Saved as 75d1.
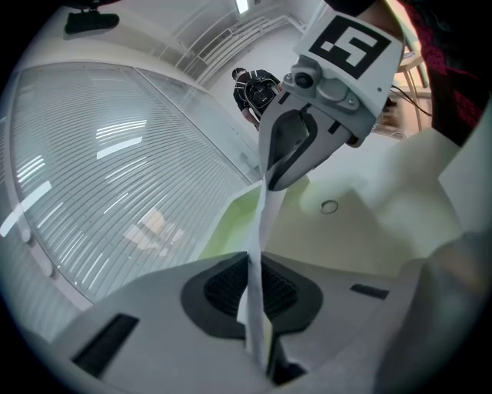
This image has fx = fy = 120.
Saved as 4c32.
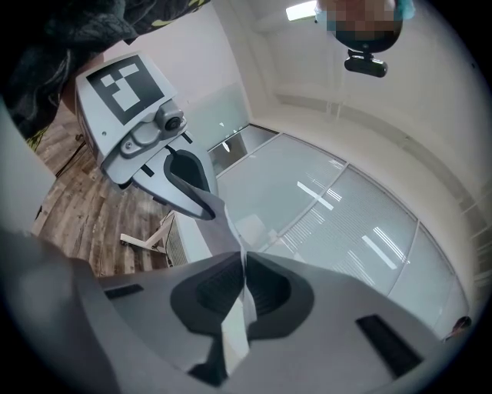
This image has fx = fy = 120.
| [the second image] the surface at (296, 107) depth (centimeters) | 172.0 |
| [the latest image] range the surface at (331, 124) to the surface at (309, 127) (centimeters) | 34.5 |
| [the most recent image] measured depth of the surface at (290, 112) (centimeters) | 174.5 |
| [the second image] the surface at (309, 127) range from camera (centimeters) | 138.7 |
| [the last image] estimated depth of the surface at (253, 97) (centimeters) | 168.6 |
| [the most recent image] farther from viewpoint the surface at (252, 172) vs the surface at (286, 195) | surface at (252, 172) |
